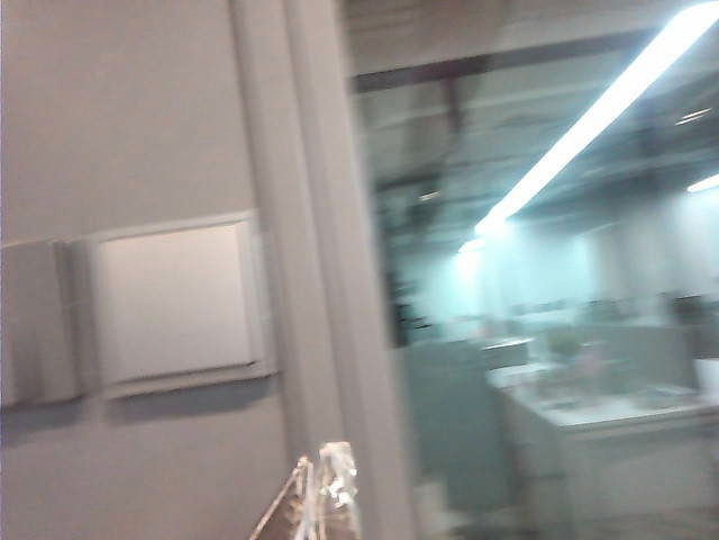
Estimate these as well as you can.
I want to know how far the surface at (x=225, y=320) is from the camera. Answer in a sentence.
It's roughly 275 millimeters from the lens.
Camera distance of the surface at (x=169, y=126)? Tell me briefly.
Around 303 millimeters.
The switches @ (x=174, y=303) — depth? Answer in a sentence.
It's roughly 276 millimeters from the lens.
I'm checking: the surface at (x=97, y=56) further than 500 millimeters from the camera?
no
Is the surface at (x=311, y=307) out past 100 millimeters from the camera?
yes
